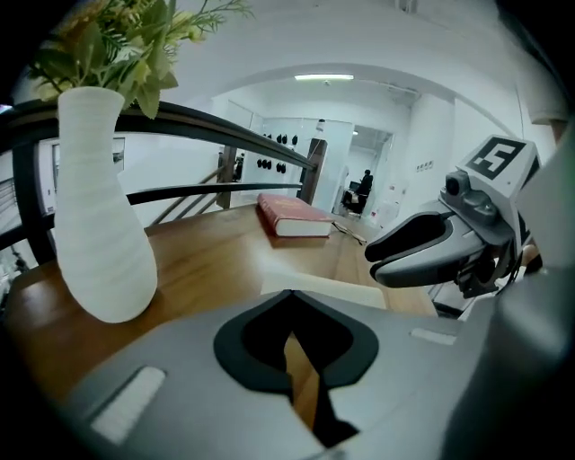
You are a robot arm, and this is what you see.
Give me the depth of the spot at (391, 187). around 1841 millimeters
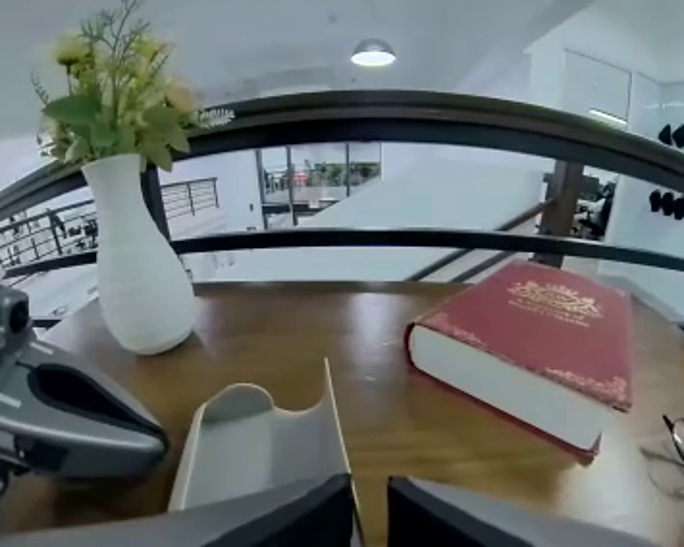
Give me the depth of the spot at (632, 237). around 2376 millimeters
